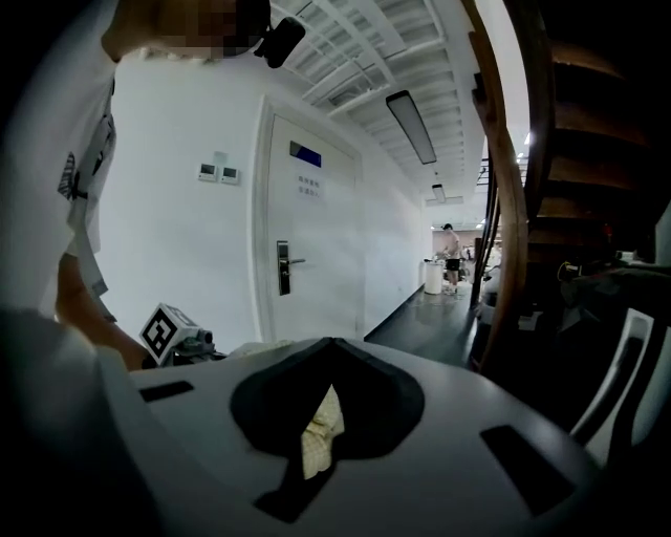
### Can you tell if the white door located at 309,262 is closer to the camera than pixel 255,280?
no

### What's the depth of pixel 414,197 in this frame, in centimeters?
308.5cm

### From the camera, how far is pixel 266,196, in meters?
0.834m

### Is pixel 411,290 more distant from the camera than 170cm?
yes

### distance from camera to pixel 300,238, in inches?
40.7in

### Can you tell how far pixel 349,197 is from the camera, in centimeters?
139.5cm

